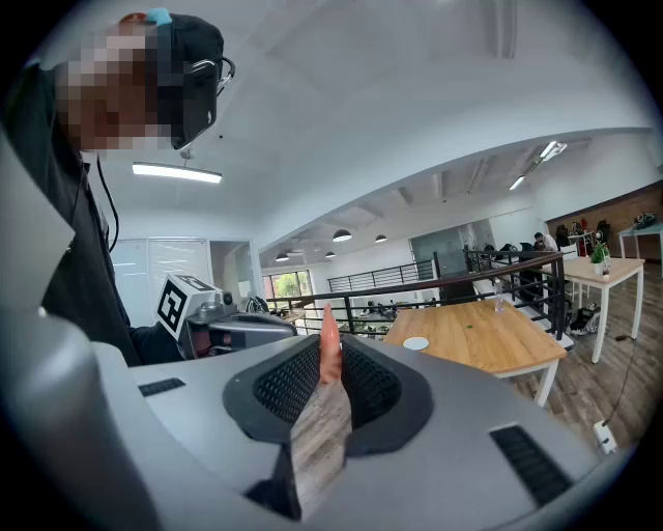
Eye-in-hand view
What's the distance from my viewpoint to the plate at (416, 343)? About 0.81 meters.
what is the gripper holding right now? it doesn't look like it's holding anything.
Guess how far the point at (243, 283) is from the lens. About 3.10 meters.
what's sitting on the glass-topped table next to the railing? the table by the railing has a wooden top, not glass, and there's a round white thing on it.
How far away does the point at (306, 143) sit from the point where this was shot? About 2.04 meters.
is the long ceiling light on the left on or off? switched on
